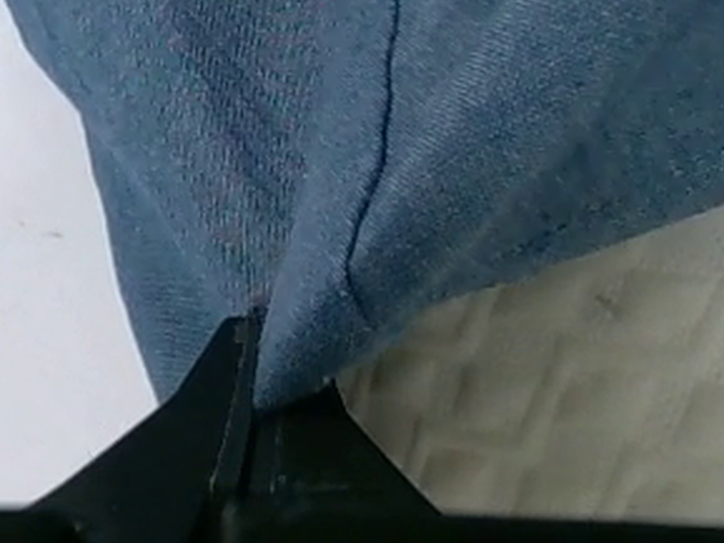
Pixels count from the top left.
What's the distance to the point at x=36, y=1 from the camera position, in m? 0.164 meters
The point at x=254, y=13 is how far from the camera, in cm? 14.0 centimeters
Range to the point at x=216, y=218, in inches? 5.6 inches
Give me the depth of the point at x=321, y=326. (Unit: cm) 11.6 centimeters
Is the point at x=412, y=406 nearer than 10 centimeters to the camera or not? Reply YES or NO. NO
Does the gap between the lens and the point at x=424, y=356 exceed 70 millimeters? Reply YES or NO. YES
